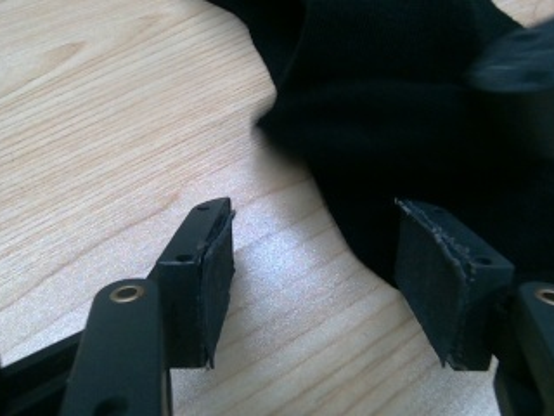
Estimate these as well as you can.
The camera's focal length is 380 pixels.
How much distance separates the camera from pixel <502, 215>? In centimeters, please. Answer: 10.3 centimeters
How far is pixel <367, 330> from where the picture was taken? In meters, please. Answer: 0.101 meters
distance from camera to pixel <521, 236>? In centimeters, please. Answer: 10.1 centimeters
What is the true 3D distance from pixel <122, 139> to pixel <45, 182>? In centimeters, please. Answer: 2.9 centimeters
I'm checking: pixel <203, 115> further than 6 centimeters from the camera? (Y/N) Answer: Y
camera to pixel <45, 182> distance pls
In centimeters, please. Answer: 12.4 centimeters
